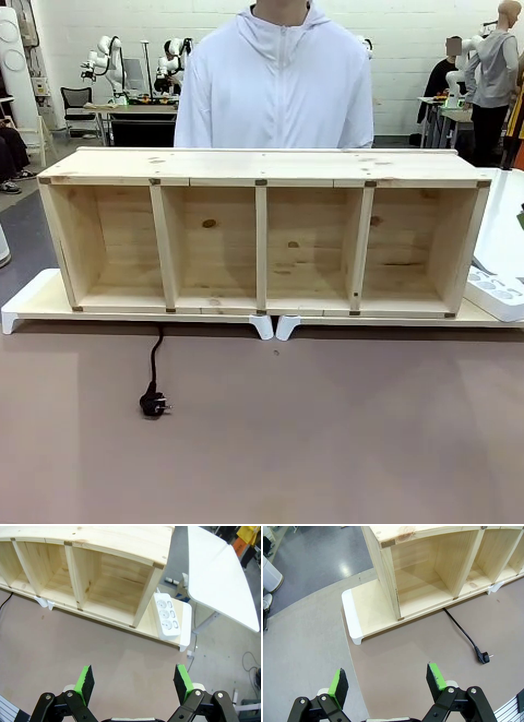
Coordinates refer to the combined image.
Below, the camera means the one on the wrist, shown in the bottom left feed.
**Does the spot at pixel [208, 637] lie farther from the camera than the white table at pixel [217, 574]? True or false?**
True

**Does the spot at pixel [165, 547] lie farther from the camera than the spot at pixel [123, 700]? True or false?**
False

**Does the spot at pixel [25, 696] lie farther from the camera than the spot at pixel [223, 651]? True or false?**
False

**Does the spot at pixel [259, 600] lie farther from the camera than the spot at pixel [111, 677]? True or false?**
True

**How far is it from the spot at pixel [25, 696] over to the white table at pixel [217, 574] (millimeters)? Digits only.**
1242

